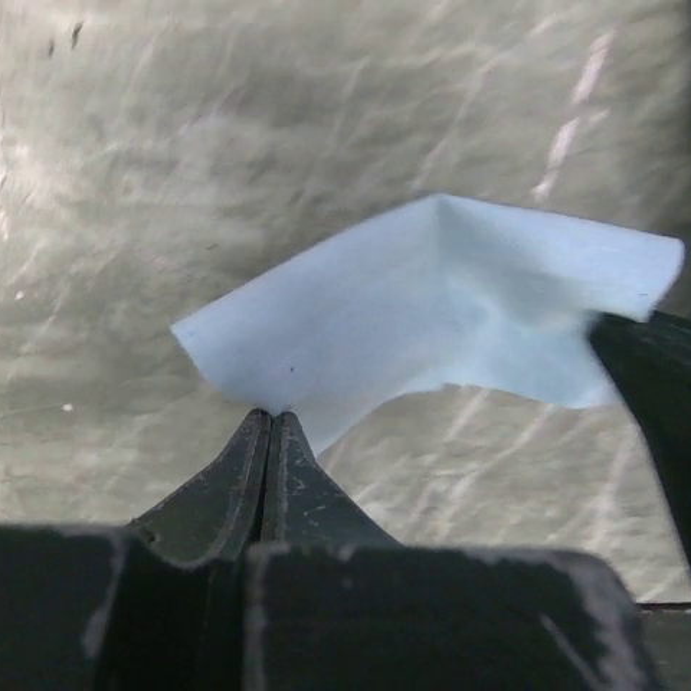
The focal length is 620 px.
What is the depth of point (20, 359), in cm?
16.7
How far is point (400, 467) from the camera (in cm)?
21.8
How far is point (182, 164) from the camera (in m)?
0.155
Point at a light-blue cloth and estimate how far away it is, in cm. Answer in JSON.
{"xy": [452, 294], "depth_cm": 17.5}
